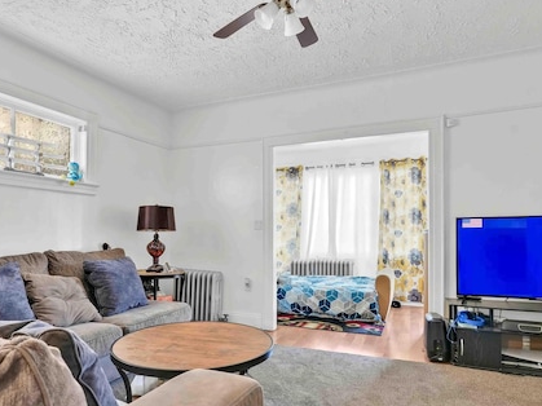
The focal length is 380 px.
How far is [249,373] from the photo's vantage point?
273 cm

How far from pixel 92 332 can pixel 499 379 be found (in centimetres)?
286

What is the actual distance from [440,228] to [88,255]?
3.19m

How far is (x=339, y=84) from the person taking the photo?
4.06m

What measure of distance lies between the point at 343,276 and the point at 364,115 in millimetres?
2809

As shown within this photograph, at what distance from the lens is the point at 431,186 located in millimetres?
3632

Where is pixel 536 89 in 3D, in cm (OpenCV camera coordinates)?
(224, -95, 341)

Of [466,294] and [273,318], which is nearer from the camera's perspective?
[466,294]

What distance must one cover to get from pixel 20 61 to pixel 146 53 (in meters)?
1.00

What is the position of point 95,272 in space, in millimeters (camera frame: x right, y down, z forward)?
(-1427, 564, 2934)

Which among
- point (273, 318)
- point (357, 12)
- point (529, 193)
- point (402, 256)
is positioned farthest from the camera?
point (402, 256)

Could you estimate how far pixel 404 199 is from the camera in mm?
5973

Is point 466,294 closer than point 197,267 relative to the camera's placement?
Yes

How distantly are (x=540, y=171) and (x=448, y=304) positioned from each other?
1371 mm

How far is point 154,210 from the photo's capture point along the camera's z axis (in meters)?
3.79

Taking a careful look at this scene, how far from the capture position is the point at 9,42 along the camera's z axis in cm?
293

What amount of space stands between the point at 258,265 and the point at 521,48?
10.3ft

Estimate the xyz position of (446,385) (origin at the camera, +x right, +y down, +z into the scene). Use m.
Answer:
(1.21, 1.28, 2.61)

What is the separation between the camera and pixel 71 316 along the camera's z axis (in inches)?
95.6

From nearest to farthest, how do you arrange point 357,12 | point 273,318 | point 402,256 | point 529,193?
point 357,12, point 529,193, point 273,318, point 402,256

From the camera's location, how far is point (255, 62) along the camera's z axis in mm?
3548

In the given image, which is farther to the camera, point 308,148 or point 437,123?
point 308,148

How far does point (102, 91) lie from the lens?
3.81 metres
